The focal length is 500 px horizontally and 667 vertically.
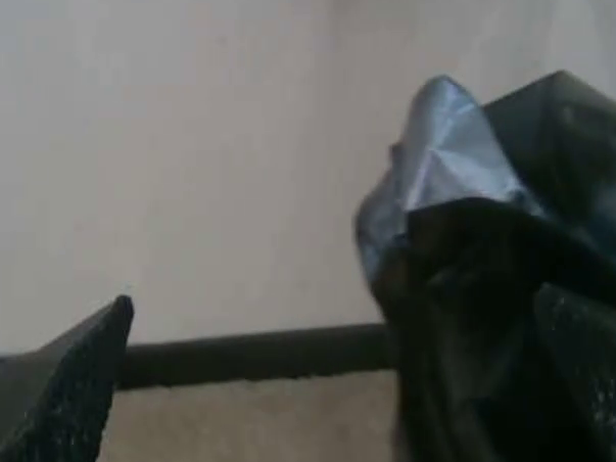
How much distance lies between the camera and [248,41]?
1.626 ft

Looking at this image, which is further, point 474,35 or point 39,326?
point 39,326

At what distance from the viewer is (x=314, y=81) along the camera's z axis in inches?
20.22

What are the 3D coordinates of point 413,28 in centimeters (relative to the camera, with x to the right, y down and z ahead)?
(10.2, -14.8, 49.7)

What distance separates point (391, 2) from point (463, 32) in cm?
7.6

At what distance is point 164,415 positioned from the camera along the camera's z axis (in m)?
0.623

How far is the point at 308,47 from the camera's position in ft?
1.642

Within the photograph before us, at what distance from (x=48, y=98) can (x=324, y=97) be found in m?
0.284

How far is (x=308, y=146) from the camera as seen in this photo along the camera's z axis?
54.1cm

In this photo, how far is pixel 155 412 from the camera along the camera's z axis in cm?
62.6

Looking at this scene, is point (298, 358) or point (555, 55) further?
point (298, 358)

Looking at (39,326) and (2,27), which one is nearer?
(2,27)

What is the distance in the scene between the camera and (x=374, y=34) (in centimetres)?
49.8

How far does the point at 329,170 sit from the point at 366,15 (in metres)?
0.127

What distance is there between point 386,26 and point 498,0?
107 millimetres

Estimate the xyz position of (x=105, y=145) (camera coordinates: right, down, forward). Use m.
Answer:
(-0.217, -0.069, 0.531)

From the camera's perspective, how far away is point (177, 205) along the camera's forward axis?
1.847 ft

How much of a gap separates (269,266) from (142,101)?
0.200 metres

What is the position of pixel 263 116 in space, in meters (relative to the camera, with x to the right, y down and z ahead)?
(-0.048, -0.090, 0.526)

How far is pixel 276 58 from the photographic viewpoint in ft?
1.653

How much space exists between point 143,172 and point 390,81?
0.274 metres
